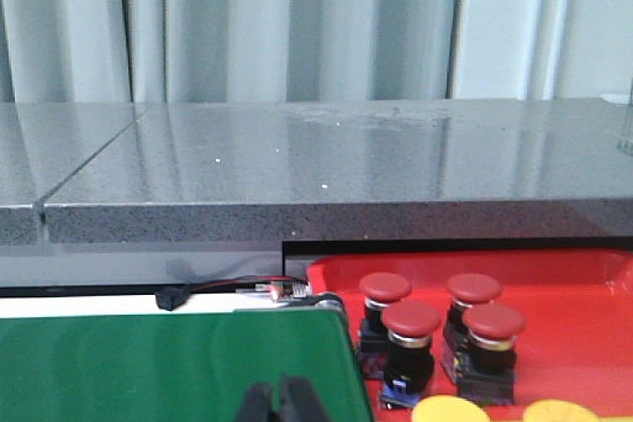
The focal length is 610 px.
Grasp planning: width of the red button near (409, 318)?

About 35 millimeters across.

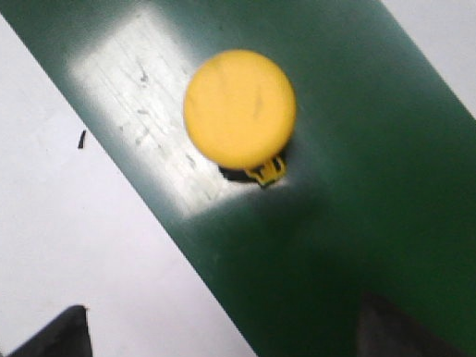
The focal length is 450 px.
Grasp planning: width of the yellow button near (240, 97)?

About 39 millimeters across.

